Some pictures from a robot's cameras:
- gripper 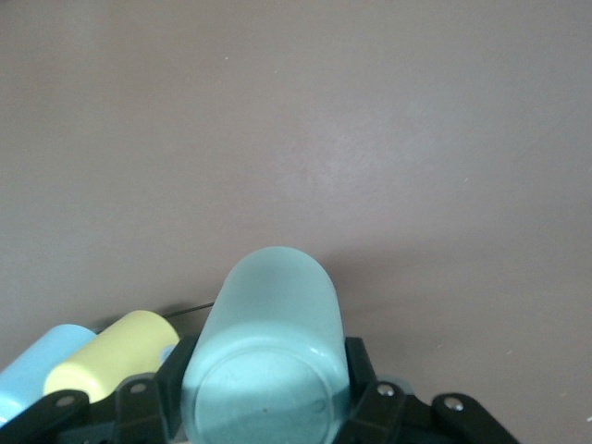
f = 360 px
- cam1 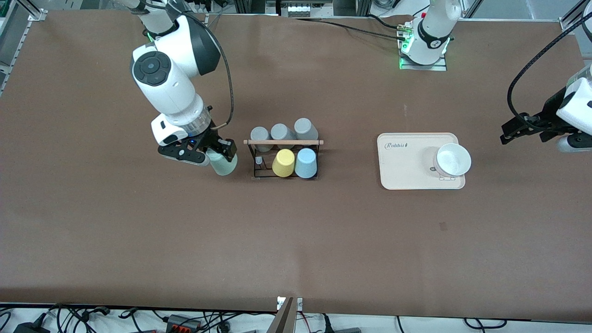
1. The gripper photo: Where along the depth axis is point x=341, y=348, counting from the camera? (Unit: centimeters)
13.3 cm
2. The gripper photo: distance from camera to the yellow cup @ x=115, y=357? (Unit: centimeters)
28.8 cm
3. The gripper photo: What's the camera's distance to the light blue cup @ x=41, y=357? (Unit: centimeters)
30.6 cm
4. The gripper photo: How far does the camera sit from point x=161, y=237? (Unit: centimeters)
41.3 cm
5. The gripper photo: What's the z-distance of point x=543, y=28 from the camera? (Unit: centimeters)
34.7 cm
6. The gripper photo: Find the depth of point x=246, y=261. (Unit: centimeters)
19.6 cm
